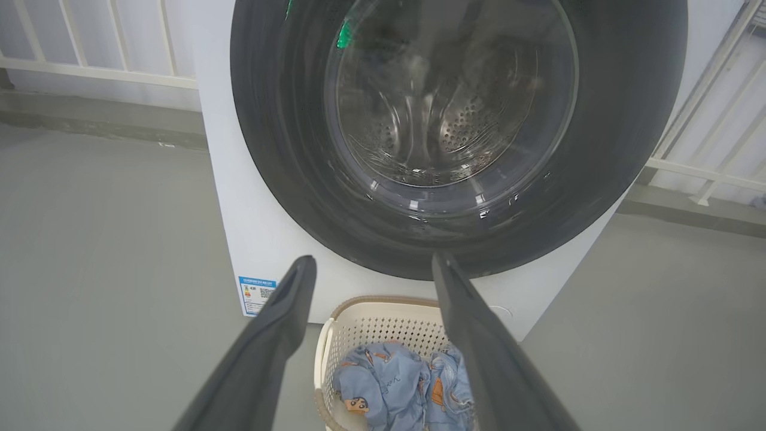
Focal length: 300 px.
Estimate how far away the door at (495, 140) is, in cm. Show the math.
Physical size: about 45.8 cm
Edge pixels: (245, 140), (657, 140)
Apparent size = 657 - 245 = 412 px
Distance = focal length * physical size / apparent size = 300 * 45.8 / 412 = 33.3 cm
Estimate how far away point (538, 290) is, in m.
0.523
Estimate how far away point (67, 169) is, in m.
0.895
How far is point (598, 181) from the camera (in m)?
0.354
